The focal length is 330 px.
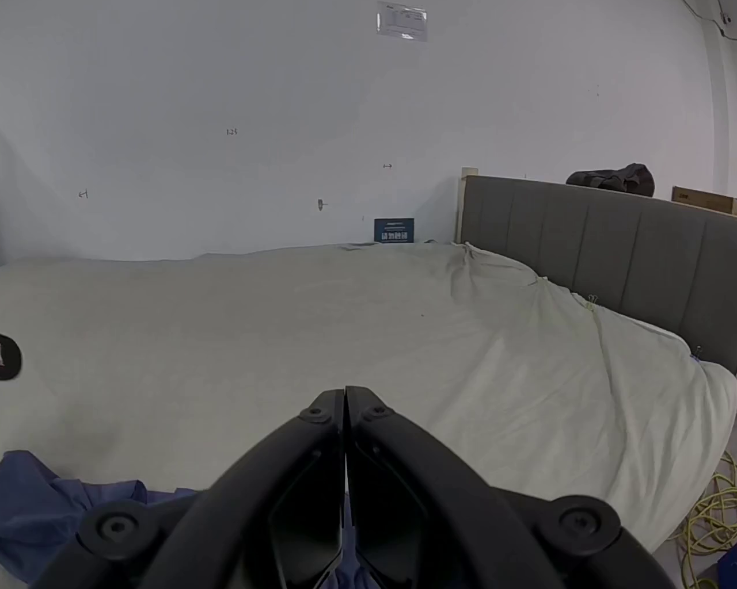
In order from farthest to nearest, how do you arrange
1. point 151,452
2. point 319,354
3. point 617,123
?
point 617,123 > point 319,354 > point 151,452

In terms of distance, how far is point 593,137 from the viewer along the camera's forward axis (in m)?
1.473

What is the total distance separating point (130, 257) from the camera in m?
1.056

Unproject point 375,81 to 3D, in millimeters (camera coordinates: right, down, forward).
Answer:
(34, -817, 1081)

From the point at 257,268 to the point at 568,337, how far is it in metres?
0.857

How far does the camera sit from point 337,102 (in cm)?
107.7

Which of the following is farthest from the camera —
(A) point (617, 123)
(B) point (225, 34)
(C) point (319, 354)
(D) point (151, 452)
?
(A) point (617, 123)

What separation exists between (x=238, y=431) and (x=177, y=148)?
3.475 ft

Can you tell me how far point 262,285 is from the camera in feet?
2.734

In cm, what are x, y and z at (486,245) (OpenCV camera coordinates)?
(42.7, -16.8, 112.1)

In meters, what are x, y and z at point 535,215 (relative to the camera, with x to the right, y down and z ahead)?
(0.496, -0.217, 0.868)

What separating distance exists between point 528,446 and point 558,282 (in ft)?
1.884

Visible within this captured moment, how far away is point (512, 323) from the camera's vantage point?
2.154 feet

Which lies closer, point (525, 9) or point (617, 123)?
point (525, 9)

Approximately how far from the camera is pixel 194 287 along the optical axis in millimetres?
795

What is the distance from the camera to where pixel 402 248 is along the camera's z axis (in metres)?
1.185

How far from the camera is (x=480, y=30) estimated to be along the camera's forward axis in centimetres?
109.4

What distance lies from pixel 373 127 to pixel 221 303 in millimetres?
879

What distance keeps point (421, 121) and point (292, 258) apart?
2.484 feet

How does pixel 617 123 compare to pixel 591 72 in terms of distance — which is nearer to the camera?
pixel 591 72

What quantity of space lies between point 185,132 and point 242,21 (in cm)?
48.0

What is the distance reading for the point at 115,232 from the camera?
1005mm

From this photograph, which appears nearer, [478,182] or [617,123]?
[478,182]
